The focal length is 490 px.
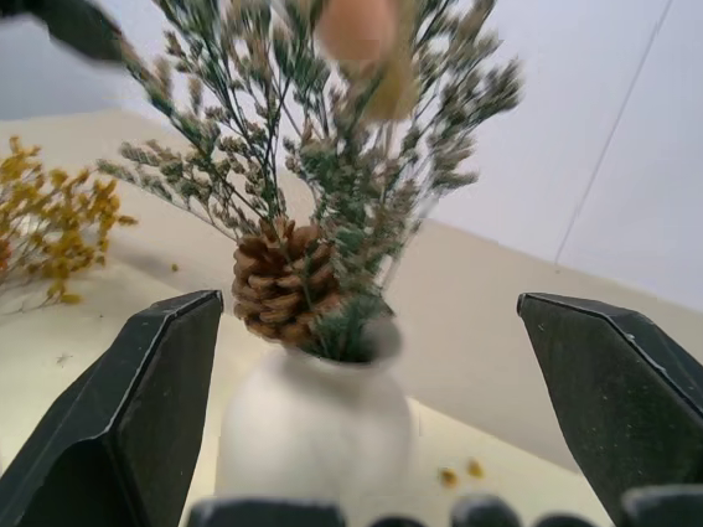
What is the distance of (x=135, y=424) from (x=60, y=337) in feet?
1.152

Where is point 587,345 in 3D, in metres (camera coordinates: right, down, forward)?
(0.039, 0.013, 0.082)

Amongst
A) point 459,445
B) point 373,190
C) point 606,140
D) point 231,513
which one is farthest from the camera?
point 606,140

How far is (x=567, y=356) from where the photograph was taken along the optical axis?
3.47 inches

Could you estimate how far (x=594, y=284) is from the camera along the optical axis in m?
0.661

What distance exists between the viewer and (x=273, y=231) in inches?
6.29

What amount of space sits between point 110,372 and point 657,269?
2.234 ft

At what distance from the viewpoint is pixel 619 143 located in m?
0.587

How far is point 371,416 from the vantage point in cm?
19.0

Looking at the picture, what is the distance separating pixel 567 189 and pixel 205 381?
620 mm

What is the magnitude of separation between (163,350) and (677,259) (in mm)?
676

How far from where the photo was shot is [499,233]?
66.6 centimetres

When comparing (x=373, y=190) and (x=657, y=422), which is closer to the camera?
(x=657, y=422)

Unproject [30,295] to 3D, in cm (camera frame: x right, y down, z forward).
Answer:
(-25.7, 2.6, 38.0)

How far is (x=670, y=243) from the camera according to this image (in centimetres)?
59.7

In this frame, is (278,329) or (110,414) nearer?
(110,414)

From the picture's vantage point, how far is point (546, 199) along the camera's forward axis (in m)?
0.634

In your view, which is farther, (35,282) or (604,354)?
(35,282)

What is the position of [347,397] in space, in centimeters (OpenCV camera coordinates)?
(-0.1, 5.0, 18.5)

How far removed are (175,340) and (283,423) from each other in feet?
0.385

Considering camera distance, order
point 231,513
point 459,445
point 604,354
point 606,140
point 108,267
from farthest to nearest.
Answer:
point 606,140, point 108,267, point 459,445, point 604,354, point 231,513

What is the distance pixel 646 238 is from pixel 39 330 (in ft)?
2.128

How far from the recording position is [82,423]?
5.7 centimetres
